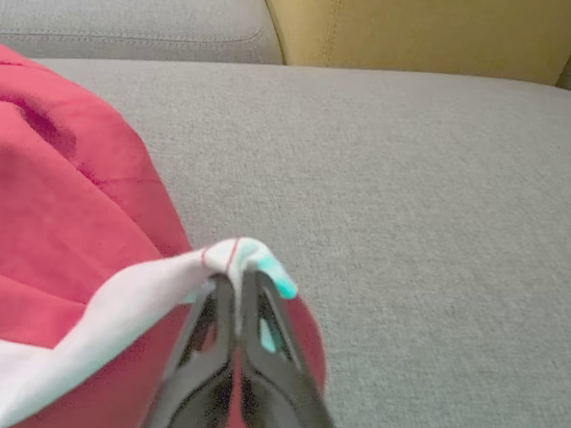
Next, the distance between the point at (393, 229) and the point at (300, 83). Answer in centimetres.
18.0
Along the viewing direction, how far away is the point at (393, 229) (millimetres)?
258
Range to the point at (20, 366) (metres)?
0.123
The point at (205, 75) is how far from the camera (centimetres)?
39.0
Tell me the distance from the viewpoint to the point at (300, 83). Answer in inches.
15.7
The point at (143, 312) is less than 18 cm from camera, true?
yes
